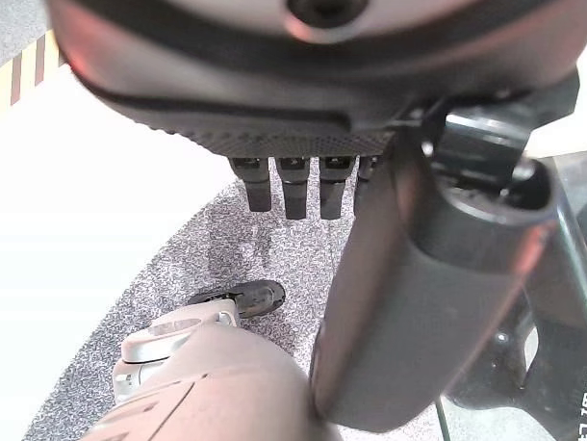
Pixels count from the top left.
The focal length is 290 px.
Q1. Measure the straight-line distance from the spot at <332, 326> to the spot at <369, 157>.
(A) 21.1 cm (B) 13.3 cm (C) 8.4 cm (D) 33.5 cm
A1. C

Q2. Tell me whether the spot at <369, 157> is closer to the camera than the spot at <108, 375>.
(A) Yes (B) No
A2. A

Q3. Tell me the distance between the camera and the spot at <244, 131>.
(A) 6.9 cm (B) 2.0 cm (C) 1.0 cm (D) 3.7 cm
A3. A

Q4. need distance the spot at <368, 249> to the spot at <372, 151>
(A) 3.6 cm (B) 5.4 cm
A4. A

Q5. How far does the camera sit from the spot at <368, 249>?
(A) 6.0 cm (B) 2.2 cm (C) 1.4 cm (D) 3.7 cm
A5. A

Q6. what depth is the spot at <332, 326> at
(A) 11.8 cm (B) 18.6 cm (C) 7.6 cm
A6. C

